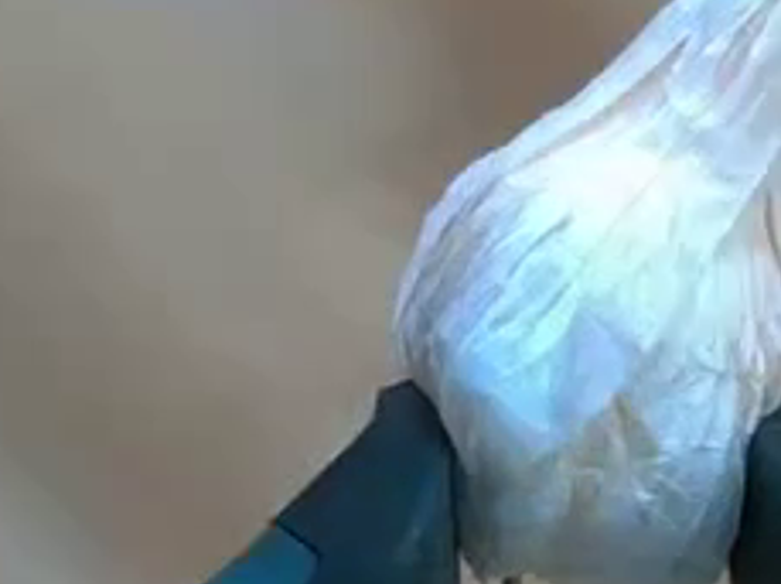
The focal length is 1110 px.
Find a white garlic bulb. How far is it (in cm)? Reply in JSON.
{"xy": [605, 278], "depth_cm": 9.4}
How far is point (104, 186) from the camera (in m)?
0.218
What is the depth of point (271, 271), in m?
0.220
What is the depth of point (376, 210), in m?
0.217
